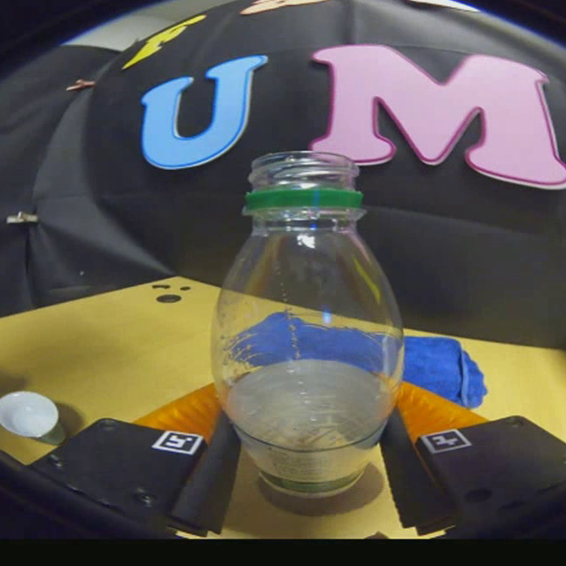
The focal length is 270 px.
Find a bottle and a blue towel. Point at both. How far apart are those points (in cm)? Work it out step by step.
Bottle: at (305, 320), depth ≈ 7.6 cm
Blue towel: at (438, 368), depth ≈ 32.4 cm
Difference across the image ≈ 21.6 cm
Depth difference = 32.4 - 7.6 = 24.8 cm
Total distance = √(difference across the image² + depth difference²) = √(21.6² + 24.8²) = 32.9 cm
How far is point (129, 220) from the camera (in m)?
0.49
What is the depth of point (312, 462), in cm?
8.3
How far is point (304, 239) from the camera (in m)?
0.08
